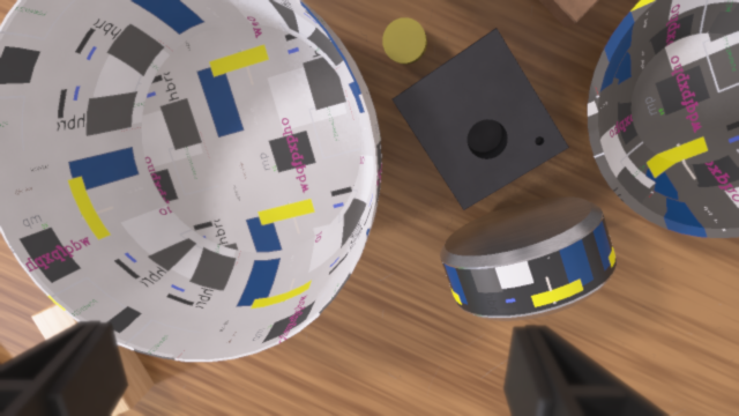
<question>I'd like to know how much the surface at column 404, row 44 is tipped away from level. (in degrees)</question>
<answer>0</answer>
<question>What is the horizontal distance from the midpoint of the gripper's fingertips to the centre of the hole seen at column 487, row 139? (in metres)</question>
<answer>0.046</answer>
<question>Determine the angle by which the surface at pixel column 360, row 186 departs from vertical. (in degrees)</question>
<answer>23</answer>
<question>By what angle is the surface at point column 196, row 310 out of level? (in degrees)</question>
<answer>80</answer>
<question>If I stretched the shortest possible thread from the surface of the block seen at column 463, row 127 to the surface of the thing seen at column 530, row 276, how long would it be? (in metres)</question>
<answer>0.019</answer>
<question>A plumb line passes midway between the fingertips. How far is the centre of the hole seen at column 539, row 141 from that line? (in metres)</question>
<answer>0.069</answer>
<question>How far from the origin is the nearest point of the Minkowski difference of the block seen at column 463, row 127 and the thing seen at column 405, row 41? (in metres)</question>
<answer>0.011</answer>
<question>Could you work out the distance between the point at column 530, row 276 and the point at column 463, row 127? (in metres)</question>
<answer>0.077</answer>
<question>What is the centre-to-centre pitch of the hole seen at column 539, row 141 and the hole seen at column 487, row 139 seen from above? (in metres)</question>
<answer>0.024</answer>
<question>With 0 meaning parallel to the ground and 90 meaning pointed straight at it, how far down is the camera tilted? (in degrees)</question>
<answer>74</answer>
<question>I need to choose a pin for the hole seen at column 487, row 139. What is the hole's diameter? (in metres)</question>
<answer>0.019</answer>
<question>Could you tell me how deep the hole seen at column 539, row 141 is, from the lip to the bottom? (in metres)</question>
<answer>0.008</answer>
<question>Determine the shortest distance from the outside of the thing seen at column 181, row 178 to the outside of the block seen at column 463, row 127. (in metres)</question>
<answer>0.009</answer>
